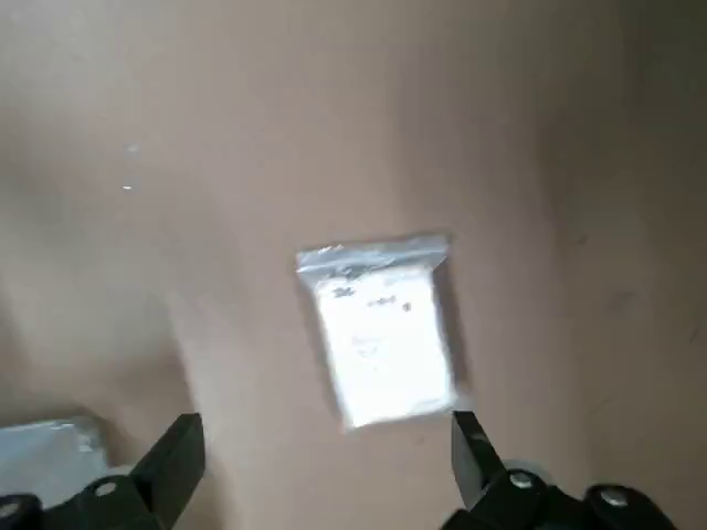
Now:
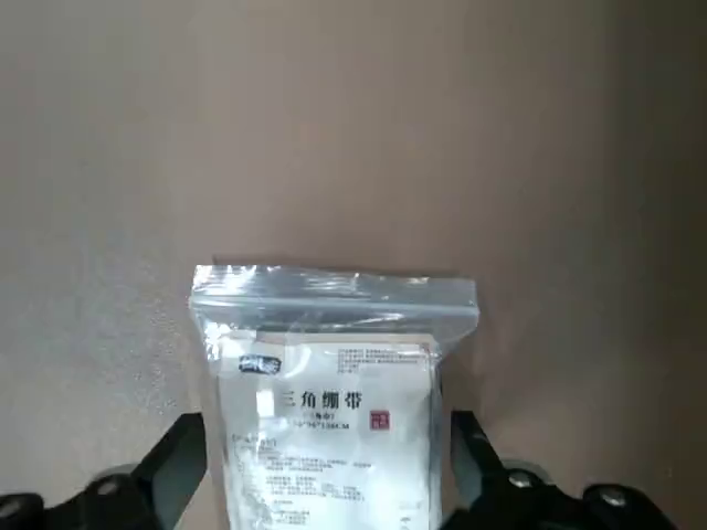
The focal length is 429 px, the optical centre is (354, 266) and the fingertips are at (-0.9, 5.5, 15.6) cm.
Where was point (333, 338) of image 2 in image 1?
[376, 274]
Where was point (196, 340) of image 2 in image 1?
[304, 292]
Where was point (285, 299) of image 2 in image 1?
[350, 259]
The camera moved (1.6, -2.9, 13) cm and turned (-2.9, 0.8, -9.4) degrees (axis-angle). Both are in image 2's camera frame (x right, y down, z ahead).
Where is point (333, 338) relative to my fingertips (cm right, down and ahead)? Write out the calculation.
Match in image 1: (376, 274)
Lens distortion: small
With the camera's turn undone = (376, 274) rotated by (2.9, -0.8, 9.4) degrees = (370, 255)
Parallax in y = 255 − 338 = -83 px
Pixels from centre = 255 − 266 = -11 px
Depth = (focal length × move down − pixels from centre × move ahead) ÷ parallax = (429 × (-2.9) − (-11) × 13) ÷ (-83) = (-1244.1 − (-143)) ÷ (-83) = -1101.1 ÷ (-83) = 13.3 cm
Right of the camera = (x − centre x) × depth ÷ focal length = (333 − 354) × 13.3 ÷ 429 = -0.7 cm
Down from the camera = (y − centre y) × depth ÷ focal length = (338 − 266) × 13.3 ÷ 429 = 2.2 cm
Offset = (right, down, depth) − fingertips = (-0.7, 2.2, 13.3) − (-0.9, 5.5, 15.6) = (0.2, -3.3, -2.3) cm
Is that point where the fingertips would close? no
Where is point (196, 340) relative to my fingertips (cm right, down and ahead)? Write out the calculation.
Match in image 1: (304, 292)
Lens distortion: small
With the camera's turn undone = (304, 292) rotated by (2.9, -0.8, 9.4) degrees = (296, 261)
Parallax in x = 296 − 196 = 100 px
Pixels from centre = 296 − 354 = -58 px
Depth = (focal length × move right − pixels from centre × move ahead) ÷ parallax = (429 × 1.6 − (-58) × 13) ÷ 100 = (686.4 − (-754)) ÷ 100 = 1440.4 ÷ 100 = 14.4 cm
Right of the camera = (x − centre x) × depth ÷ focal length = (196 − 354) × 14.4 ÷ 429 = -5.3 cm
Down from the camera = (y − centre y) × depth ÷ focal length = (340 − 266) × 14.4 ÷ 429 = 2.5 cm
Offset = (right, down, depth) − fingertips = (-5.3, 2.5, 14.4) − (-0.9, 5.5, 15.6) = (-4.4, -3.0, -1.2) cm
Is that point where the fingertips would close? no
